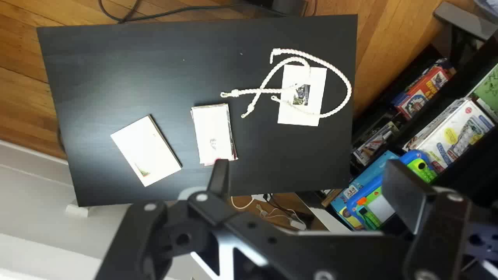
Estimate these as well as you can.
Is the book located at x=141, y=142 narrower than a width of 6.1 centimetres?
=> no
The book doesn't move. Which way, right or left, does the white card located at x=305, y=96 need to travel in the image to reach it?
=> left
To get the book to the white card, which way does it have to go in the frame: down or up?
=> up
